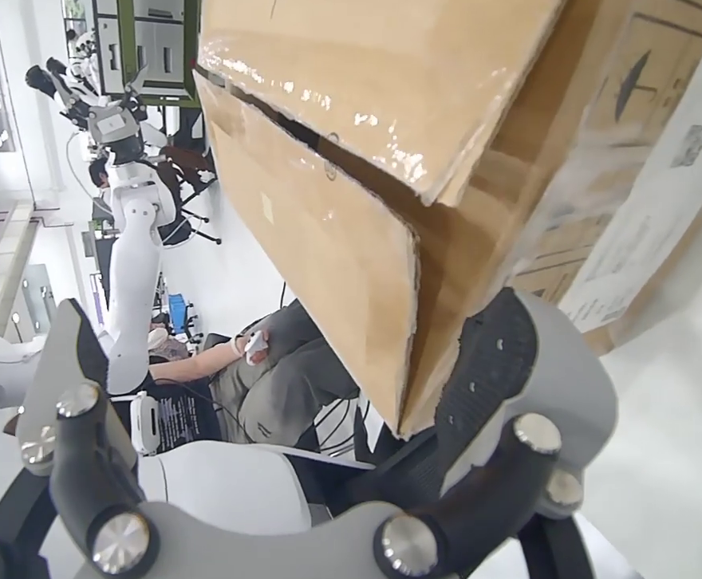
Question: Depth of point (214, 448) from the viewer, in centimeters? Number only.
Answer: 53.2

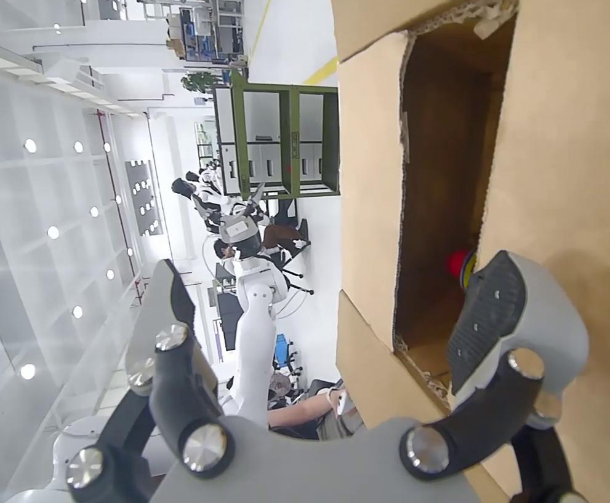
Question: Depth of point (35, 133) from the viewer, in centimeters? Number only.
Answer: 467.9

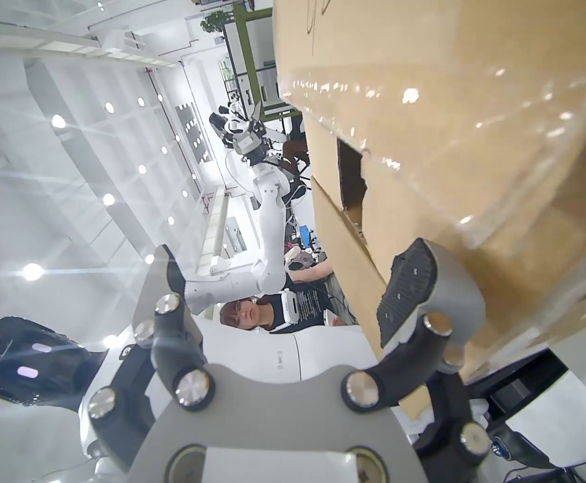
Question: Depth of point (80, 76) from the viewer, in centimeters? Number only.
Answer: 377.0

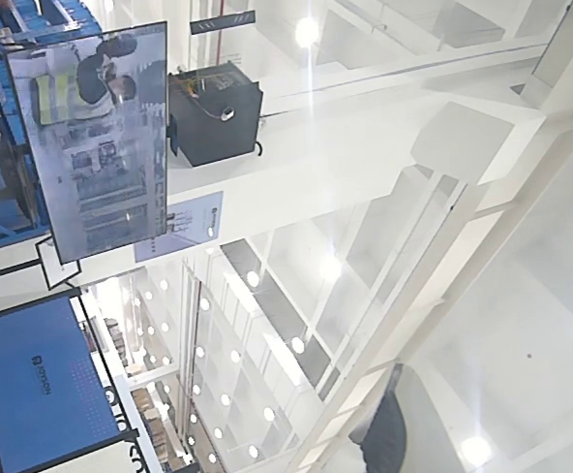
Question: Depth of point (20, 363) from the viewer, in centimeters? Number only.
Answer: 334.6

